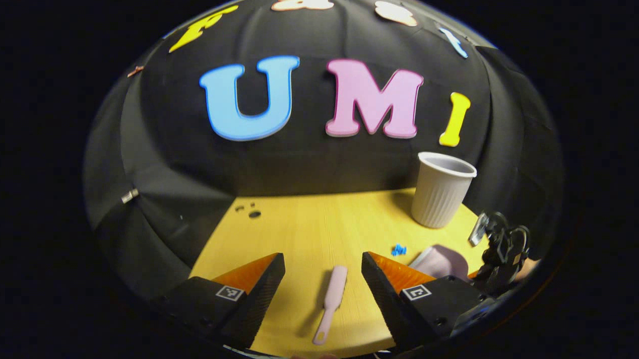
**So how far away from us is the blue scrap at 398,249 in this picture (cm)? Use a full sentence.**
As far as I can tell, the blue scrap at 398,249 is 39.9cm from the camera.

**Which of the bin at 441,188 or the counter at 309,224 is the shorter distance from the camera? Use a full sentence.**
In the depth comparison of the bin at 441,188 and the counter at 309,224, the closer one is the bin.

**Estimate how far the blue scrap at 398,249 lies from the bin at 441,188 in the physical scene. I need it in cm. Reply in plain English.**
Straight-line distance, the bin at 441,188 to the blue scrap at 398,249: 24.6cm.

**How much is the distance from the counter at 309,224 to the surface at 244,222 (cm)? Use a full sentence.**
A straight line from the counter at 309,224 to the surface at 244,222 would be 24.2cm long.

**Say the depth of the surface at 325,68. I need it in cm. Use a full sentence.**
From the viewpoint of this photo, the surface at 325,68 is 35.7cm away.

